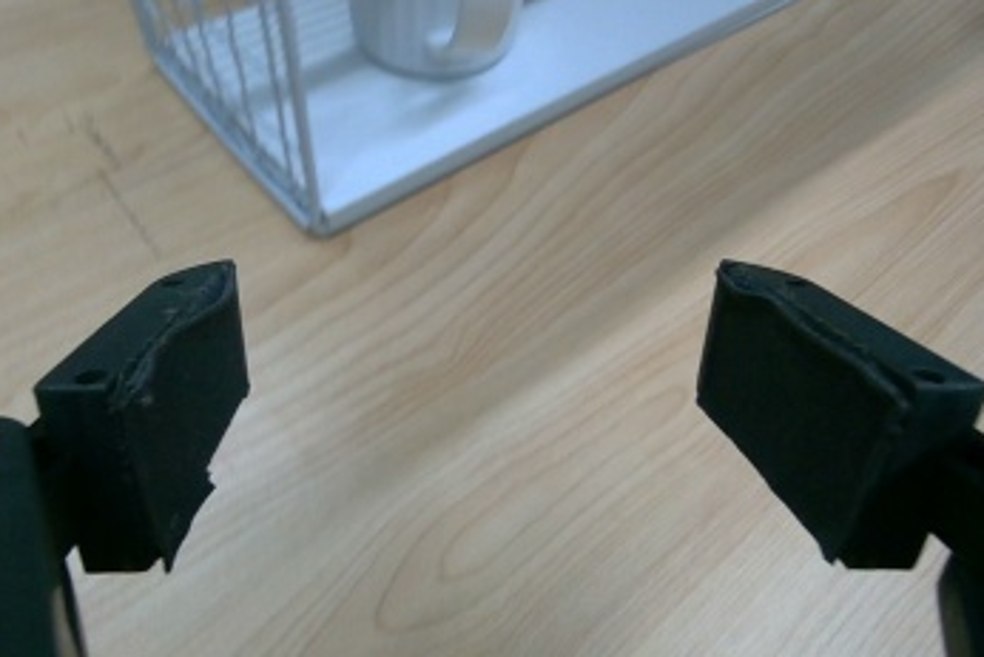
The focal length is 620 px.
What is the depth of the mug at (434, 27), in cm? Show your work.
Real size ≈ 7.5 cm
Opposite edges: (354, 27), (516, 27)
Size in the image = 516 - 354 = 162 px
Depth = focal length · real size / size in the image = 620 · 7.5 / 162 = 28.7 cm
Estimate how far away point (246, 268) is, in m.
0.237
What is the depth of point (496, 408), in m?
0.207
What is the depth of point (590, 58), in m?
0.301
